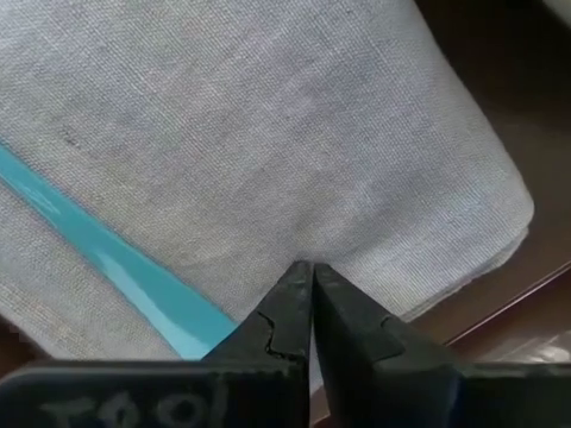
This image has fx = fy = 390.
Looking at this photo, what's the depth of the grey napkin near (x=253, y=143)?
(A) 0.060 metres
(B) 0.093 metres
(C) 0.026 metres
(D) 0.040 metres
Answer: B
In this picture, how far from the camera is the turquoise-handled utensil near (x=75, y=214)?
(A) 0.162 metres
(B) 0.094 metres
Answer: B
Looking at this photo, what's the depth of point (x=570, y=331)?
(A) 0.117 metres
(B) 0.231 metres
Answer: A
Tell me if point (x=433, y=252) is beyond 0.23 metres from the camera.
(A) Yes
(B) No
Answer: B
What is the true 3D distance from point (x=70, y=161) to point (x=262, y=258)?
(A) 0.053 metres
(B) 0.030 metres
Answer: A
How far is point (x=282, y=77) from me, looking through this camera?
(A) 0.055 metres
(B) 0.087 metres
(C) 0.138 metres
Answer: B
Tell me how far into the scene point (x=110, y=90) sits, measured from the camera.
(A) 0.185 metres
(B) 0.039 metres
(C) 0.085 metres
(D) 0.404 metres
Answer: C
